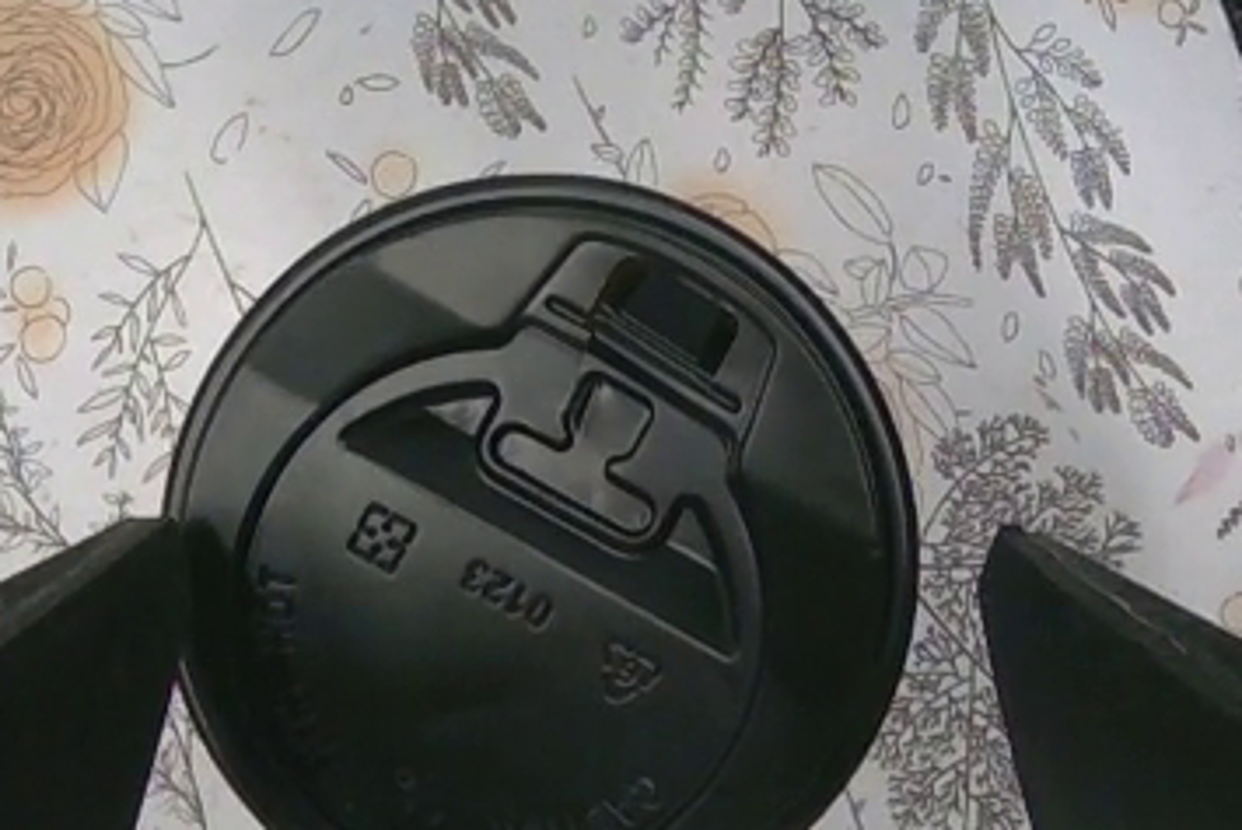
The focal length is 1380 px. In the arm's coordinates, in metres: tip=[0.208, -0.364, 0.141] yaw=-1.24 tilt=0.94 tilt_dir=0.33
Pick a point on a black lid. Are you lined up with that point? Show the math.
Black lid: pixel (544, 495)
Going straight down, the gripper lands at: (586, 559)
Offset right in the picture ≈ -0.005 m
Offset up in the picture ≈ 0.007 m
Picture right, in the arm's axes = (cos(yaw), sin(yaw)) = (cos(-1.24), sin(-1.24)) = (0.325, -0.946)
Picture up, in the arm's axes = (-sin(yaw), cos(yaw)) = (0.946, 0.325)
Move = offset right × picture right + offset up × picture up = -0.005 × (0.325, -0.946) + 0.007 × (0.946, 0.325) = (0.005, 0.007) m
Goal = tip + move = (0.208, -0.364) + (0.005, 0.007) = (0.213, -0.357) m
Distance to move = √(0.005² + 0.007²) = 0.009 m
Lined up (within 0.02 m)? 0.009 < 0.02, so yes
